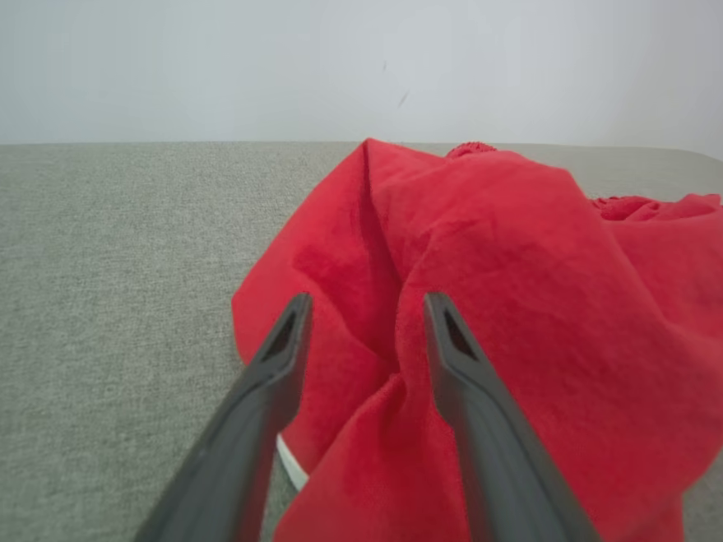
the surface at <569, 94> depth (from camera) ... 59 centimetres
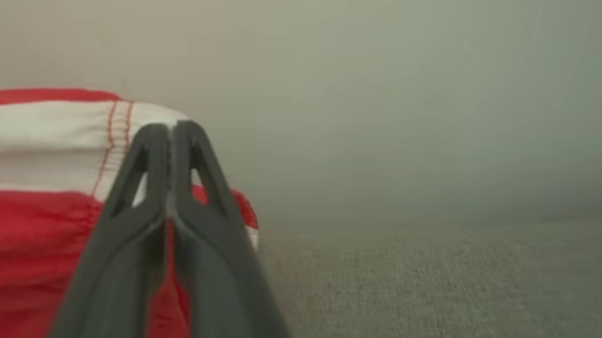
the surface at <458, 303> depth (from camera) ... 20 centimetres
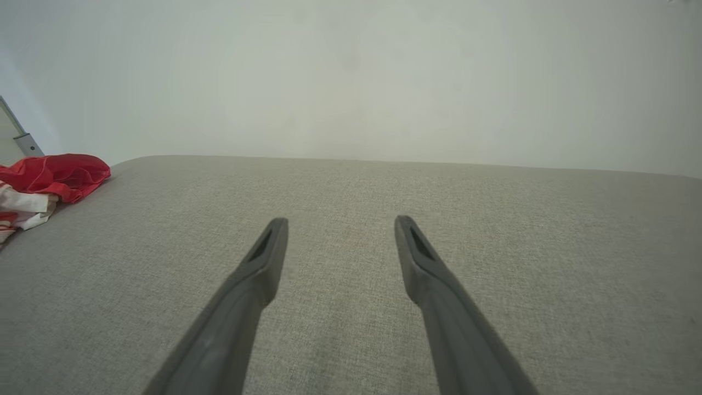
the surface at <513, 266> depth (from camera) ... 20 centimetres
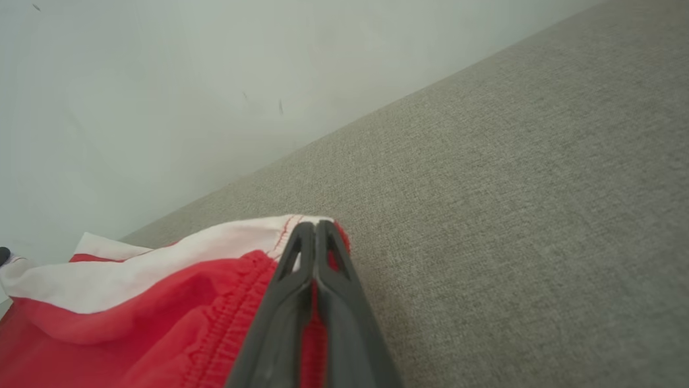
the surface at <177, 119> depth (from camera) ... 43 centimetres
